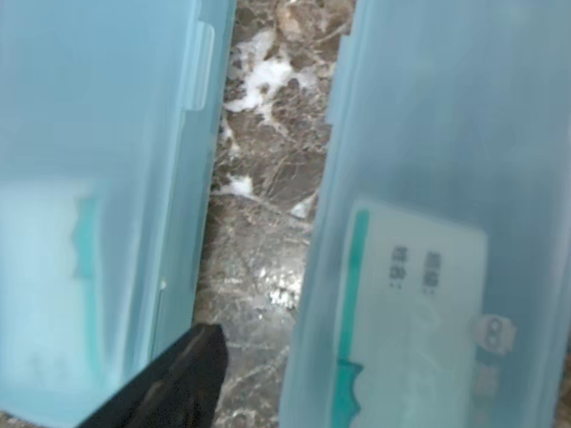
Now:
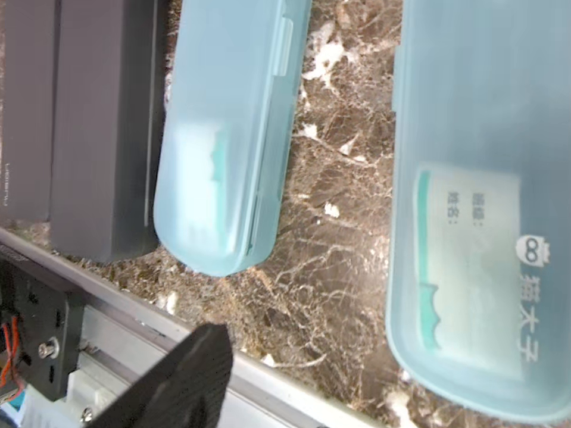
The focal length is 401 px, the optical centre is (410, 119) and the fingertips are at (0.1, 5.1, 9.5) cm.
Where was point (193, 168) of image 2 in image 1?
[34, 258]
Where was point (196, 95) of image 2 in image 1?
[36, 137]
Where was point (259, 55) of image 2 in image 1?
[160, 76]
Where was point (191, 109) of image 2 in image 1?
[26, 161]
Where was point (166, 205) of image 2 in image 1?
out of view
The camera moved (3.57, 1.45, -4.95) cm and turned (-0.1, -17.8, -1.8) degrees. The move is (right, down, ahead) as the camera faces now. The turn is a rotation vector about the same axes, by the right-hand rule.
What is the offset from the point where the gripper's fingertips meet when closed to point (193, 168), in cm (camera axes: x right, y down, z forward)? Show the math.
Same point in image 1: (34, 258)
Lens distortion: small
Without the rotation = (34, 258) rotated by (0.1, 17.8, 1.8) degrees = (217, 223)
Disparity in y = 223 - 168 = 55 px
Pixels from centre = 223 - 119 = 104 px
Depth = (focal length * move down - pixels from centre * move ahead) / disparity = (401 * 1.45 - 104 * (-4.95)) / 55 = (581.45 - (-514.8)) / 55 = 1096.25 / 55 = 19.9 cm
Right of the camera = (x - centre x) * depth / focal length = (193 - 410) * 19.9 / 401 = -10.8 cm
Down from the camera = (y - centre y) * depth / focal length = (168 - 119) * 19.9 / 401 = 2.4 cm
Offset = (right, down, depth) - fingertips = (-10.8, 2.4, 19.9) - (0.1, 5.1, 9.5) = (-10.9, -2.7, 10.4) cm
Between the fingers? no
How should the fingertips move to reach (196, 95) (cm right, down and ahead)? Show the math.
Same point in image 1: (36, 137)
Lens distortion: small
Without the rotation = (36, 137) rotated by (0.1, 17.8, 1.8) degrees = (221, 125)
Disparity in y = 125 - 95 = 30 px
Pixels from centre = 125 - 119 = 6 px
Depth = (focal length * move down - pixels from centre * move ahead) / disparity = (401 * 1.45 - 6 * (-4.95)) / 30 = (581.45 - (-29.7)) / 30 = 611.15 / 30 = 20.4 cm
Right of the camera = (x - centre x) * depth / focal length = (196 - 410) * 20.4 / 401 = -10.9 cm
Down from the camera = (y - centre y) * depth / focal length = (95 - 119) * 20.4 / 401 = -1.2 cm
Offset = (right, down, depth) - fingertips = (-10.9, -1.2, 20.4) - (0.1, 5.1, 9.5) = (-11.0, -6.3, 10.9) cm
Between the fingers? no
